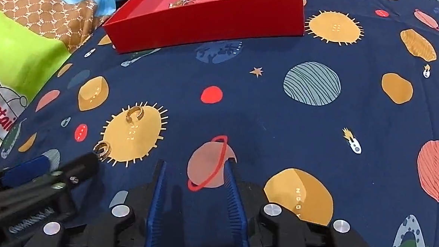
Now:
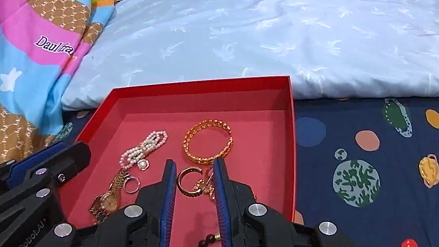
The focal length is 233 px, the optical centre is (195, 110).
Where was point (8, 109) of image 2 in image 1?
[66, 1]
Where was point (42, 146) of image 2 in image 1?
[97, 22]
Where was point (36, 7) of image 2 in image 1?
out of view
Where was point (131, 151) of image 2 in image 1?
out of view
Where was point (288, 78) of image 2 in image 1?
out of view
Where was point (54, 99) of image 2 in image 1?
out of view
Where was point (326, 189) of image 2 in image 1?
out of view
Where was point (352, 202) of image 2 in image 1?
out of view
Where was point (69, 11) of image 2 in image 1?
out of view
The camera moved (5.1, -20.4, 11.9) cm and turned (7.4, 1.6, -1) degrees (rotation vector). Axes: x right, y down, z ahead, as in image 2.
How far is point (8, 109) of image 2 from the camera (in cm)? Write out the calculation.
Match in image 1: (66, 1)
Lens distortion: too large to triangulate
Depth ≈ 34.8 cm
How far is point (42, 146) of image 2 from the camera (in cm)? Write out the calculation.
Match in image 1: (97, 22)
Lens distortion: too large to triangulate
Depth ≈ 35.3 cm
